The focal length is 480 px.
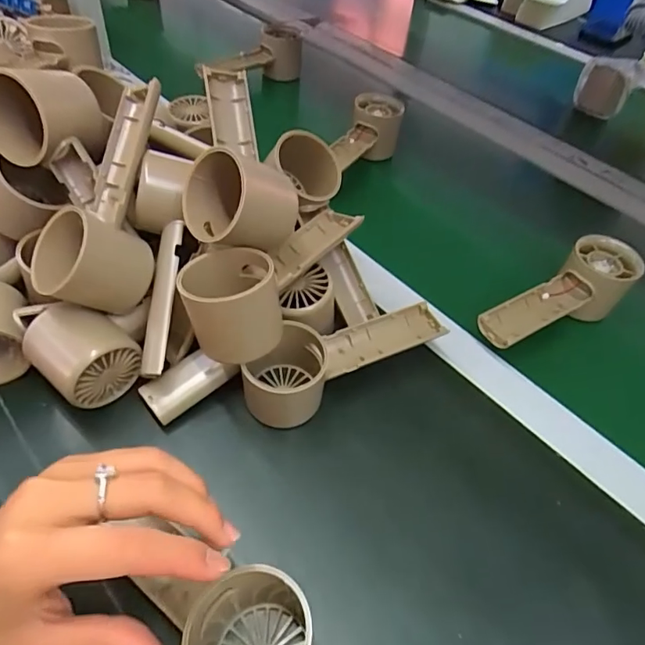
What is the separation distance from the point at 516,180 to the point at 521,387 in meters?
0.333

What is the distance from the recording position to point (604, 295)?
0.407 meters

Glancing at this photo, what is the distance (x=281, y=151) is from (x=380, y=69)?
513 mm

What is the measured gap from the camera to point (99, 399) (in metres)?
0.330

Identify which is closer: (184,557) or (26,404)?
(184,557)

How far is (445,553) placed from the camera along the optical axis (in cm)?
29.4

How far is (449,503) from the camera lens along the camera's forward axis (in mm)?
311

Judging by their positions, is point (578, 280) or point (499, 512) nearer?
point (499, 512)

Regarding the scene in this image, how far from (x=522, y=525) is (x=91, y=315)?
1.030 feet

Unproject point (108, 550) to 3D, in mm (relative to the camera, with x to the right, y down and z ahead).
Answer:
(-80, 85, 178)

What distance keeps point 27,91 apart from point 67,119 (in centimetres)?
5.1

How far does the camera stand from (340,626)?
27.2 centimetres

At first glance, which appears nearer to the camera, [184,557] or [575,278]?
[184,557]

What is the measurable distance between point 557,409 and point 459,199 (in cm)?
33.2

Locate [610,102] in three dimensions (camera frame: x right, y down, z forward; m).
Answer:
(0.426, -0.325, 0.721)

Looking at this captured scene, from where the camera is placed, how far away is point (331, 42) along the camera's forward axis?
839 mm

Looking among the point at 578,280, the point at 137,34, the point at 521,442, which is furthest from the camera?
the point at 137,34

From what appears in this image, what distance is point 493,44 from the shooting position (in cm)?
102.0

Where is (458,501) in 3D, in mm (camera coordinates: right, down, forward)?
(89, 118, 312)

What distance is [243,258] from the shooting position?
313mm

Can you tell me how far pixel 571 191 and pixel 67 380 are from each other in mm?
575

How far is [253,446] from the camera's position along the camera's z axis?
1.079 feet

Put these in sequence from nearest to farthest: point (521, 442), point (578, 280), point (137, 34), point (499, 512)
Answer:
1. point (499, 512)
2. point (521, 442)
3. point (578, 280)
4. point (137, 34)
